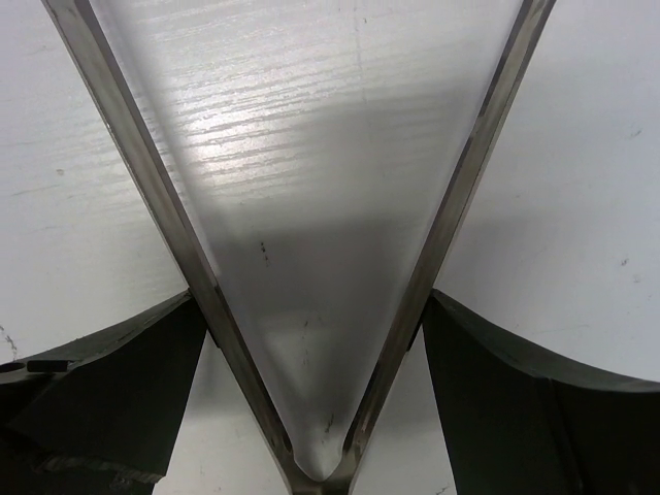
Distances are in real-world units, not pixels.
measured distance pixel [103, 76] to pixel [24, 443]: 11.1 centimetres
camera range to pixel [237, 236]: 14.5 centimetres
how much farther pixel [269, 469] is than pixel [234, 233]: 2.8 centimetres
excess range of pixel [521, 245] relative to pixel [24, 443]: 8.6 centimetres
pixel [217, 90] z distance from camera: 13.2 centimetres
